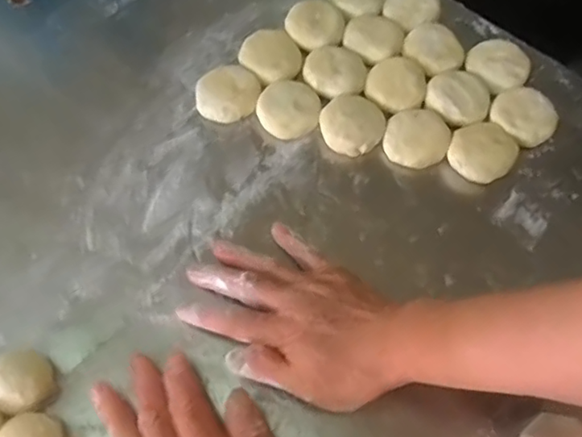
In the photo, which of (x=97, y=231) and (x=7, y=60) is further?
(x=7, y=60)

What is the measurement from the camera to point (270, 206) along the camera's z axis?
1.677 ft

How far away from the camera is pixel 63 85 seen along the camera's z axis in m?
0.551

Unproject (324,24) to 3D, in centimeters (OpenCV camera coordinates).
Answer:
(3.3, -18.6, 56.8)

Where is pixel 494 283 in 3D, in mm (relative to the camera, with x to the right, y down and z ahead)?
(168, 54, 487)

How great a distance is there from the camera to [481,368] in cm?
36.1

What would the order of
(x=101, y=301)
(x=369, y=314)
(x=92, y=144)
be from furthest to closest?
(x=92, y=144)
(x=101, y=301)
(x=369, y=314)

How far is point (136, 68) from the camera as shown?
0.561m

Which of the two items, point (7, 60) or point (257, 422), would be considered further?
point (7, 60)

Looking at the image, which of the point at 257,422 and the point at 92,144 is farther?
the point at 92,144

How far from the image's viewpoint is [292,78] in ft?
1.801

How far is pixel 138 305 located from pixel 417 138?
277mm

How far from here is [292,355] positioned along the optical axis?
1.329 feet

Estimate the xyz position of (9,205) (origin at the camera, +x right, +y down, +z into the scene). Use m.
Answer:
(-0.240, -0.011, 0.508)

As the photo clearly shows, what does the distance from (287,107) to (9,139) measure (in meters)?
0.250

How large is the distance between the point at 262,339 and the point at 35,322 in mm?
186

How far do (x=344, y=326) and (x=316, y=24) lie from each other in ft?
1.012

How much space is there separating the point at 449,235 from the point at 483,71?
0.167 metres

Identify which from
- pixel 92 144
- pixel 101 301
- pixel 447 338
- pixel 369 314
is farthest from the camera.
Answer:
pixel 92 144

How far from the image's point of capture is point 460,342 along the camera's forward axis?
366 mm

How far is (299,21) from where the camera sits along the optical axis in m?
0.569

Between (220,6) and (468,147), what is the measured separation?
0.285 meters

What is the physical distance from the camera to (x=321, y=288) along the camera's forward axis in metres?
0.428
